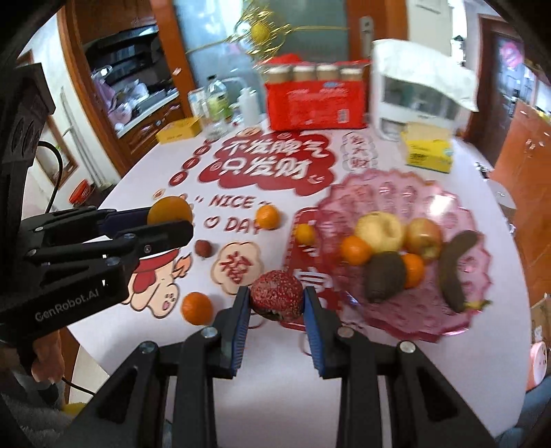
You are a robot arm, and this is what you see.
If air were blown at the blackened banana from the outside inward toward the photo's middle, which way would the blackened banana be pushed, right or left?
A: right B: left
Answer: B
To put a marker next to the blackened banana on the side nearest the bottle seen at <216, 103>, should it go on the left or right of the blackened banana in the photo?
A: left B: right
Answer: A
